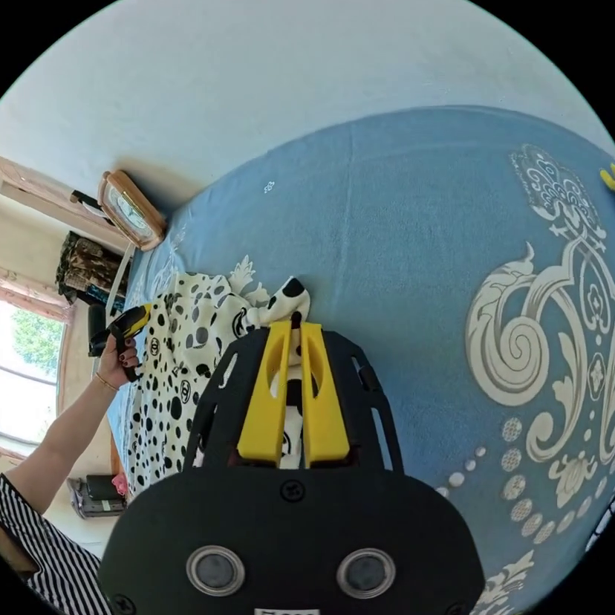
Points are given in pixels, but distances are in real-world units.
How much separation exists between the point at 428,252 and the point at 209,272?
0.367 metres

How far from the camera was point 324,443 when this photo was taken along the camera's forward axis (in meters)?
0.058

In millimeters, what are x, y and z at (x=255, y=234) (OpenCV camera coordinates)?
(-83, -122, 327)

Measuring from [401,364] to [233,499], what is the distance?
0.155 meters

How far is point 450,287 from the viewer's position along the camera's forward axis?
0.505 feet

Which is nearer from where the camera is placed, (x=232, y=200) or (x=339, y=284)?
(x=339, y=284)

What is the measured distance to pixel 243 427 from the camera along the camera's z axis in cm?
6.0

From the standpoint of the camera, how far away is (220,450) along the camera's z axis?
2.03 inches

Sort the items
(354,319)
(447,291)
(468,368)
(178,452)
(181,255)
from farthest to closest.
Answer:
(181,255), (178,452), (354,319), (447,291), (468,368)

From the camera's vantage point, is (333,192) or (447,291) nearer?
(447,291)

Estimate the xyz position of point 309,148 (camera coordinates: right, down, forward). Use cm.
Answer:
(0.8, -29.5, 32.8)

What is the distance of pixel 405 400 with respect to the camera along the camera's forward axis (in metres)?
0.145

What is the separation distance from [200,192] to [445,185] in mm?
745

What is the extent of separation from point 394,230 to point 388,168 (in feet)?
0.337

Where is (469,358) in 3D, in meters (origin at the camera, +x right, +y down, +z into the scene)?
(0.126, 0.035, 0.130)

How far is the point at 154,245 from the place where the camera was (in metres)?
0.784

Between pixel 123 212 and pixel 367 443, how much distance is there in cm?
122.8

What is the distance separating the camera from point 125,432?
1.555ft

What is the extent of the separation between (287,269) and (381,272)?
4.65 inches

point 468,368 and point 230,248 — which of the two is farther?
point 230,248

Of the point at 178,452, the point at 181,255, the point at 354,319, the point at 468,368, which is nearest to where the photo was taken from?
the point at 468,368

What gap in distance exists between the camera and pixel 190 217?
1.921ft

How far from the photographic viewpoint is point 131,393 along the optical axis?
19.71 inches
